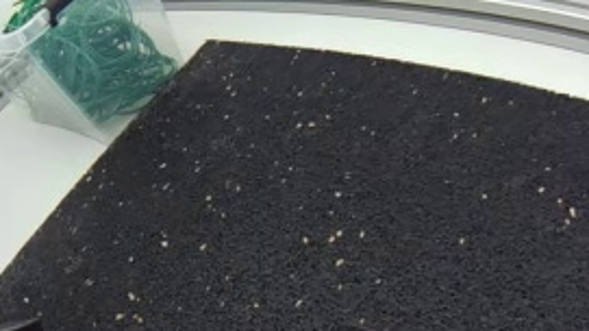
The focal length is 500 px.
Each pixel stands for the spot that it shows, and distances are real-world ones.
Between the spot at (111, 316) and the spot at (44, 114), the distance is 13.2 inches.
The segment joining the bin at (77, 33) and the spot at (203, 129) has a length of 6.2 inches.
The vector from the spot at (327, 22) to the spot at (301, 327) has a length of 14.4 inches.
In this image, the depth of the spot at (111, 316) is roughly 13.6 inches.
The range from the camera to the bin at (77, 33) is 17.3 inches.
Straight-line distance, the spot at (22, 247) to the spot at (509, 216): 17.0 inches.
